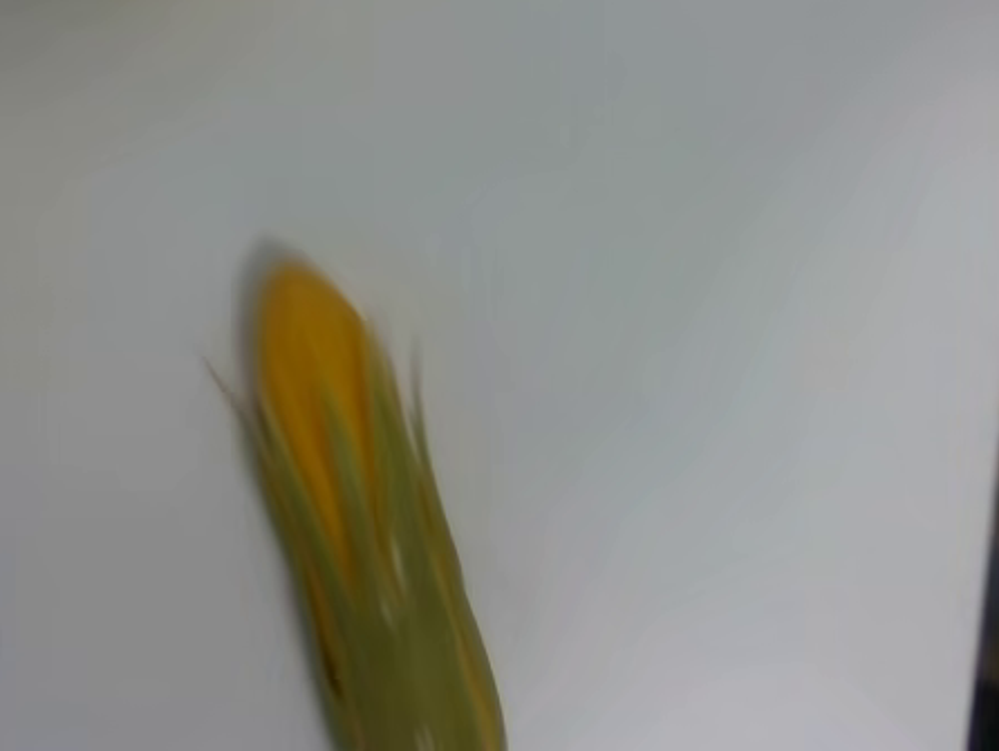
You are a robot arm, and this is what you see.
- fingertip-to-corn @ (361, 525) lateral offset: 1.9 inches to the left
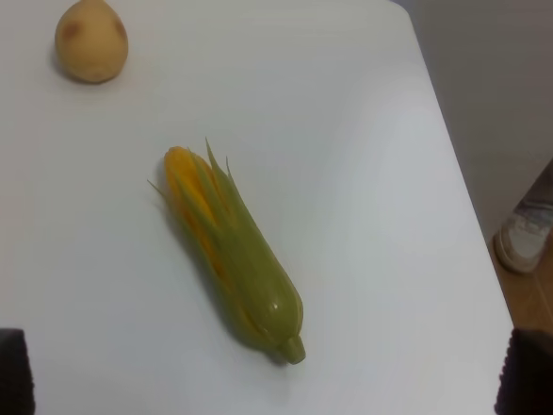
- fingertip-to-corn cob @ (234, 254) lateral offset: 0.7 inches to the left
